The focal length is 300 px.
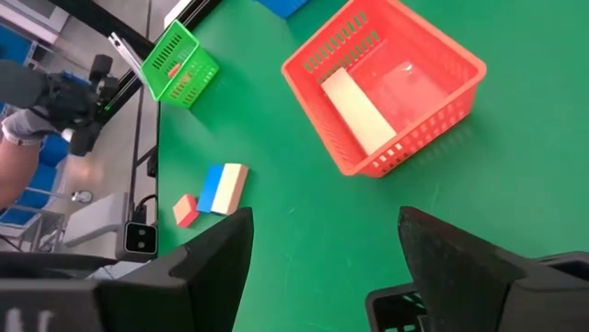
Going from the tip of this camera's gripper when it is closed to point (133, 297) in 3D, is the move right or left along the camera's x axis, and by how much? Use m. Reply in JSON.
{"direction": "left", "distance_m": 0.034}

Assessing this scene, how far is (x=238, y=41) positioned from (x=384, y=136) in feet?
1.12

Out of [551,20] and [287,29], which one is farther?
[287,29]

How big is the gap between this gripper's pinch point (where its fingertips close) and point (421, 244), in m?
0.04

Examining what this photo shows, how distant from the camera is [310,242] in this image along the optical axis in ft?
0.90

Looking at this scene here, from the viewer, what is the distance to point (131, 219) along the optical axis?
42.0cm

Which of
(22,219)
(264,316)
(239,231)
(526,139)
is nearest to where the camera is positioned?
(239,231)

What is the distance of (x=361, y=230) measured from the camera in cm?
25.0

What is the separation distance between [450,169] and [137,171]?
3.35m

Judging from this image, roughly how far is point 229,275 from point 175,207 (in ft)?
1.13

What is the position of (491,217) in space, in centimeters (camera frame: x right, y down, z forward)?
(13.2, 3.2, 19.8)

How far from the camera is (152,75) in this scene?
0.54m

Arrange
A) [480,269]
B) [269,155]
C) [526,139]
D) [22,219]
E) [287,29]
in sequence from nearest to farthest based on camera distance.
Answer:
[480,269] → [526,139] → [269,155] → [287,29] → [22,219]

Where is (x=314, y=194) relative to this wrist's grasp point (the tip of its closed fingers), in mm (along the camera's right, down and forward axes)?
(8, 6, 183)

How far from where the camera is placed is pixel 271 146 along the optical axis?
354 millimetres

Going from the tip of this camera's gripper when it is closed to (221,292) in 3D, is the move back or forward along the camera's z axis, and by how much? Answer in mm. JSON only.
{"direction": "back", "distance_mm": 35}

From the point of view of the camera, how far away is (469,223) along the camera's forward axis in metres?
0.20

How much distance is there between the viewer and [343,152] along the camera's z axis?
228 mm

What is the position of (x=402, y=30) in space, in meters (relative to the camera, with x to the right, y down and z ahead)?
(0.092, -0.119, 0.254)

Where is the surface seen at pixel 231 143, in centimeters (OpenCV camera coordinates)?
(-8.7, -3.4, 40.2)

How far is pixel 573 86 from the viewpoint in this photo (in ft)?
0.65

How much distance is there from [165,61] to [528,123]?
1.885 feet

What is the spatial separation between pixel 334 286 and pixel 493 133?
16.9cm

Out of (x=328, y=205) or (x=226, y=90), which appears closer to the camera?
(x=328, y=205)

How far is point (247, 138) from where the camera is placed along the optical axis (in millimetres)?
385

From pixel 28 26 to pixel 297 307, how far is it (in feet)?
16.35

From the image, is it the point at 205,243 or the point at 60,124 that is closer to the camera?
the point at 205,243
